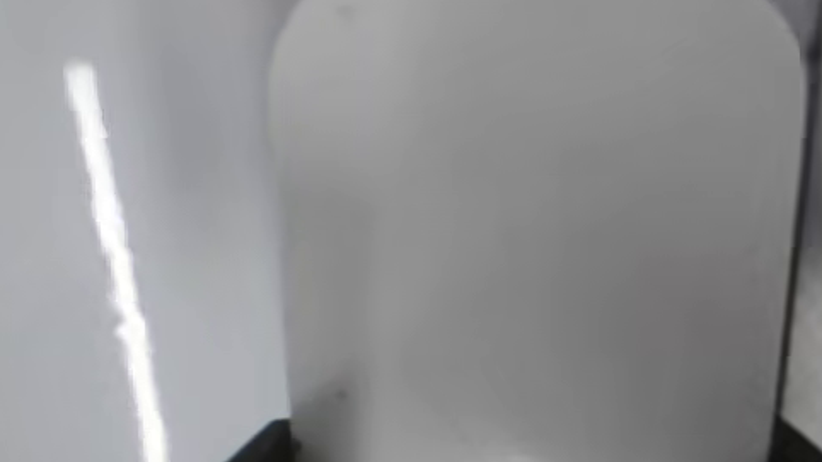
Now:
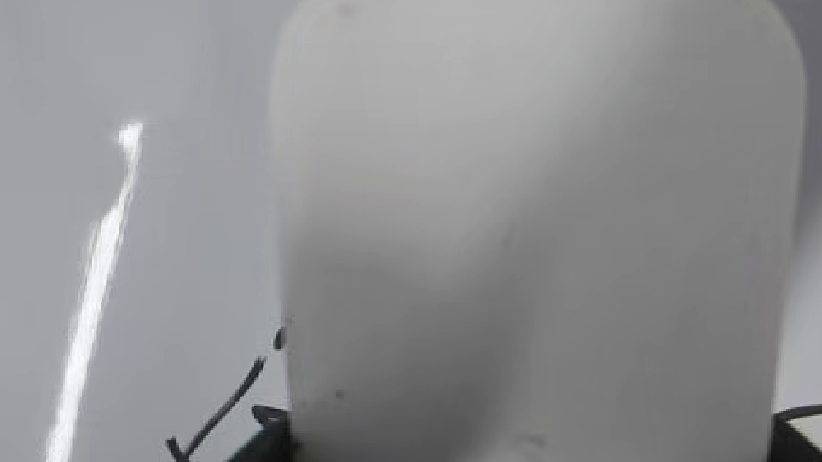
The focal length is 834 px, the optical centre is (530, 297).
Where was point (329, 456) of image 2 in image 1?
moved
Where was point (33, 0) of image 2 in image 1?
out of view
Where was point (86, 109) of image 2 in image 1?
out of view
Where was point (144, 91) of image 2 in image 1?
out of view
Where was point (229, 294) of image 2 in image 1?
out of view
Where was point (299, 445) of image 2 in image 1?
on the gripper
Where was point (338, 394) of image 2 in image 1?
moved
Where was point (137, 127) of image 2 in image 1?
out of view
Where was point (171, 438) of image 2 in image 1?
out of view
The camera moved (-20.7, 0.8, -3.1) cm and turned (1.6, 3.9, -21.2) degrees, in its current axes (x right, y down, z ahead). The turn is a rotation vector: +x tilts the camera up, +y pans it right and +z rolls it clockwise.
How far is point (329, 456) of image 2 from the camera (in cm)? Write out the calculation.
Same point in image 1: it moved, so can't triangulate
Depth ≈ 11.2 cm
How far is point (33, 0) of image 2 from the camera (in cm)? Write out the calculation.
Same point in image 1: out of view, so can't triangulate
Depth ≈ 21.7 cm
